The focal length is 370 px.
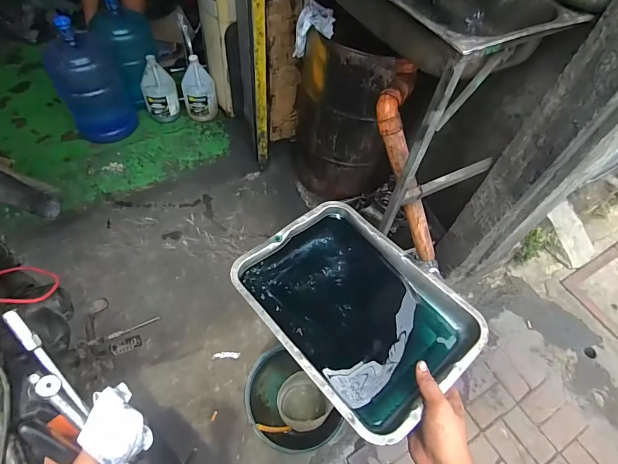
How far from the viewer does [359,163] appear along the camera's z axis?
153.5 centimetres

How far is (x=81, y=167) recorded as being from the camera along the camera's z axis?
1611 millimetres

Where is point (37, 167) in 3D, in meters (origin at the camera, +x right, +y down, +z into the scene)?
(-1.144, -0.271, 1.543)

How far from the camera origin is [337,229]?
0.685 meters

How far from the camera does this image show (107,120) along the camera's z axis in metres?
1.651

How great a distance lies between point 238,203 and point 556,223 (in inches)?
62.45

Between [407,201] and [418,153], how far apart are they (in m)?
0.214

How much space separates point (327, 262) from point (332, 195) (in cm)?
106.9

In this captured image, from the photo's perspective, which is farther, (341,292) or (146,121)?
(146,121)

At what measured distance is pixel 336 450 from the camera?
1.315 m

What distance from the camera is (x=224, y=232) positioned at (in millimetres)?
1613

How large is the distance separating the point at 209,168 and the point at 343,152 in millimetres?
659

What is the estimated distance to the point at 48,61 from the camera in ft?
4.833

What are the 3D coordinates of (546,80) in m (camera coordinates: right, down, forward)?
(0.693, -0.439, 1.105)

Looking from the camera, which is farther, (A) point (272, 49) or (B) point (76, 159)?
(B) point (76, 159)

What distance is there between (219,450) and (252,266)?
0.982 meters

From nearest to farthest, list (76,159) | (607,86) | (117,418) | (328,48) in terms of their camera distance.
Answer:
(117,418) < (607,86) < (328,48) < (76,159)

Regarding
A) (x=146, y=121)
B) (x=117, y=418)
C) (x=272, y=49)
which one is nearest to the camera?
(x=117, y=418)

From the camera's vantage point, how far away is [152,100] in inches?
67.84

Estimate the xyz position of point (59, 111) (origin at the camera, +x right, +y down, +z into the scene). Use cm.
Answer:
(-128.1, -61.8, 189.3)

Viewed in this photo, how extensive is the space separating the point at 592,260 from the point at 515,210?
3.697 ft

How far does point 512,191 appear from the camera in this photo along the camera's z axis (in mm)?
1116

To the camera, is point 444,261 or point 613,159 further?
point 613,159
